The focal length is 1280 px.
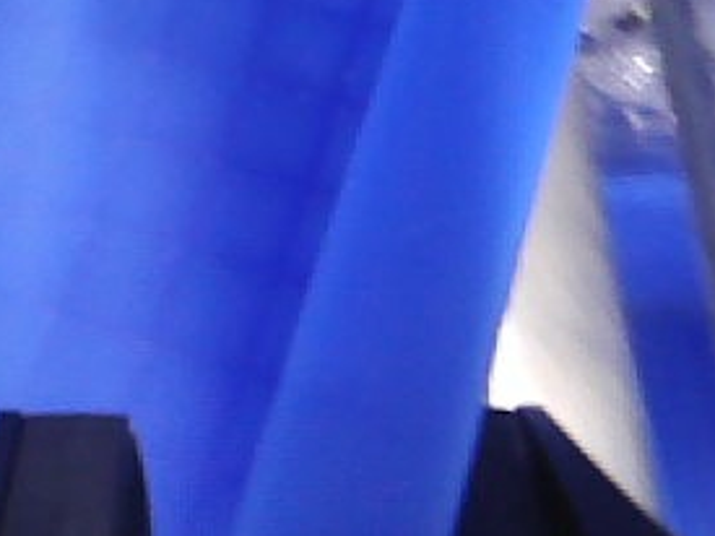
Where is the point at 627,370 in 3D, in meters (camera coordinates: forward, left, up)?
(0.339, -0.068, -0.026)

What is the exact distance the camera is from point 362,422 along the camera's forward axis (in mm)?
103

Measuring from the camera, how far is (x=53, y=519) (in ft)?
0.308

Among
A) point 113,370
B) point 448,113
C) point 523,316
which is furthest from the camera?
point 523,316

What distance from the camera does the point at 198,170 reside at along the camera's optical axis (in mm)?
288

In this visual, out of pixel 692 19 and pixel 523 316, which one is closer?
pixel 523 316

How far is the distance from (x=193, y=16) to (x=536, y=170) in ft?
0.623

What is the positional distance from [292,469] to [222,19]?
8.27 inches

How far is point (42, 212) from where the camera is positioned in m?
0.274

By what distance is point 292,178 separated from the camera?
0.965 feet

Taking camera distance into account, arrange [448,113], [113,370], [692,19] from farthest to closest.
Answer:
[692,19], [113,370], [448,113]

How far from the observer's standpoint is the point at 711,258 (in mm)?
419

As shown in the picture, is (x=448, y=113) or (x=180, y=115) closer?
(x=448, y=113)

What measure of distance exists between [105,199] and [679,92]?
0.246 metres

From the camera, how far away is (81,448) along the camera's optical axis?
10.2cm

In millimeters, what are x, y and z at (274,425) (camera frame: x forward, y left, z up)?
(109, 7, -13)

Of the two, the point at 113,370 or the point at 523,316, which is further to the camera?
the point at 523,316

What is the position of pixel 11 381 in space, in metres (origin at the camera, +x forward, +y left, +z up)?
(0.262, 0.071, -0.023)

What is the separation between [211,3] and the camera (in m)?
0.298

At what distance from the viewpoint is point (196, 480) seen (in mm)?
282

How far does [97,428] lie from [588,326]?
24.3cm
